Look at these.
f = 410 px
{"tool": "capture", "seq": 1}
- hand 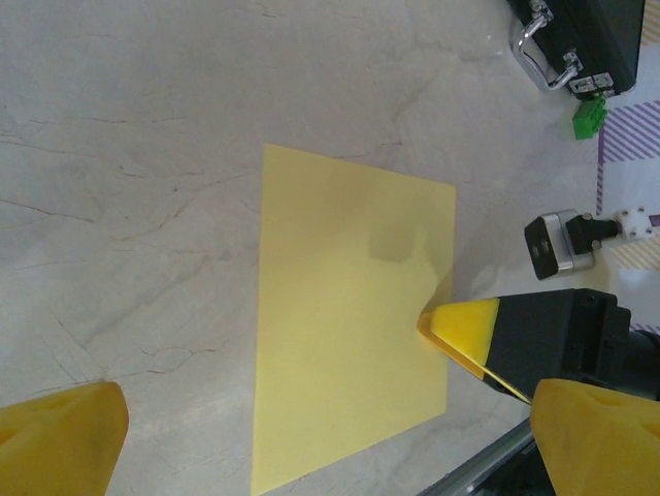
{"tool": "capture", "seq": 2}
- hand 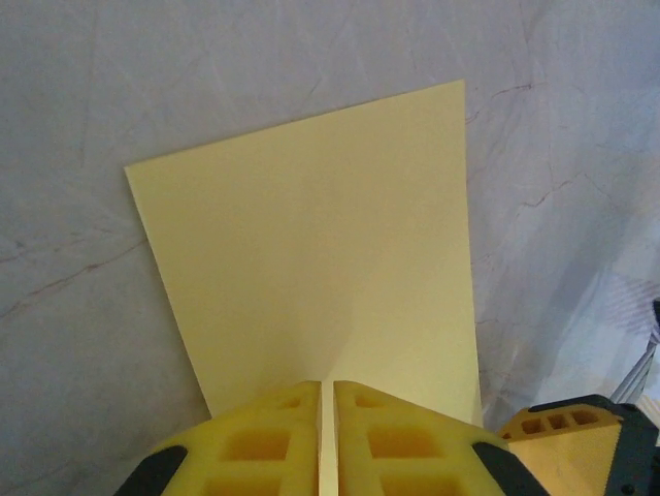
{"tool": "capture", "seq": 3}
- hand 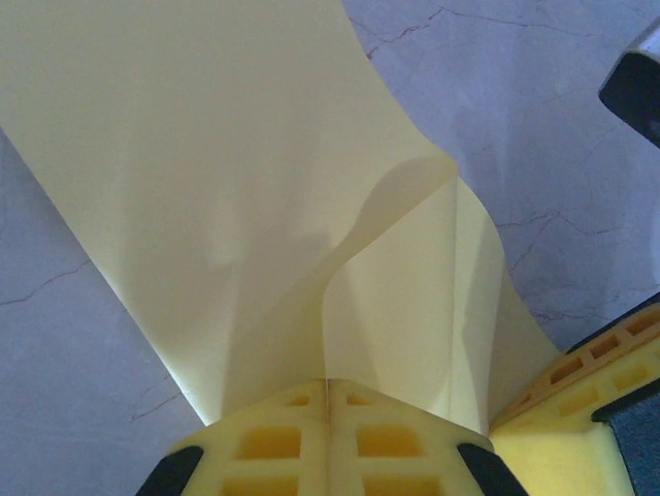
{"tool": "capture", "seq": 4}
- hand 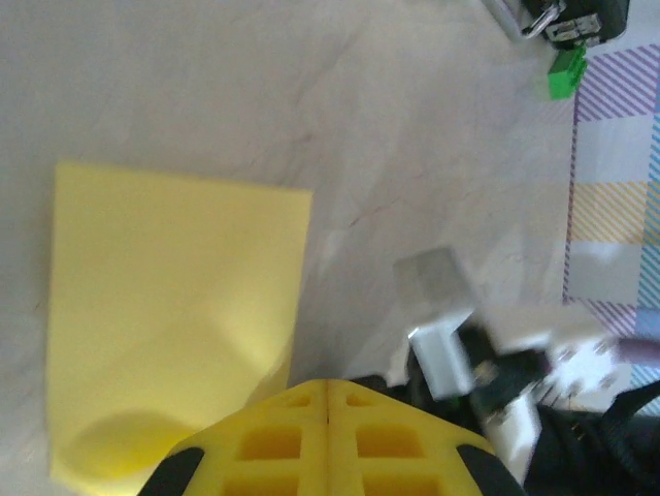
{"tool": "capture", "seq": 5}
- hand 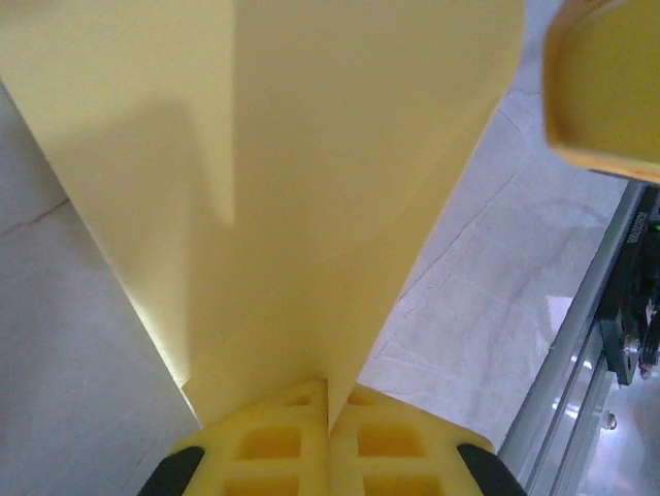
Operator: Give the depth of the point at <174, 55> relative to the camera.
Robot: roughly 0.070 meters
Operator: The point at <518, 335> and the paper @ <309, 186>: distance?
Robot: roughly 0.130 meters
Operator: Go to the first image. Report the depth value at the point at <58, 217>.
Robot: roughly 0.160 meters
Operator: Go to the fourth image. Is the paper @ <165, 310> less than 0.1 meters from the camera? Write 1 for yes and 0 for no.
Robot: 0
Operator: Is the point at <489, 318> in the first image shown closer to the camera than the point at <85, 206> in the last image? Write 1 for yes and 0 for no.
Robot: 0
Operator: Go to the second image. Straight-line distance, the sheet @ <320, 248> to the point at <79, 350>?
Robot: roughly 0.052 meters
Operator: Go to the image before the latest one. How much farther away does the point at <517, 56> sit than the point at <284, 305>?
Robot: roughly 0.176 meters
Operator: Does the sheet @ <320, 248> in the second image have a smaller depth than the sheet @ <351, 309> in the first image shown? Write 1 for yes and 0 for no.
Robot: 1
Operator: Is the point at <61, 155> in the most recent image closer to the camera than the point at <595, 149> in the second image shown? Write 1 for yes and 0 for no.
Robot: 1
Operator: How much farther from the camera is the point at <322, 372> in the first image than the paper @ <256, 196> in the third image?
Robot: 0.157 meters
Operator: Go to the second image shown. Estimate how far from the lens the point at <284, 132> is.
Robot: roughly 0.082 meters
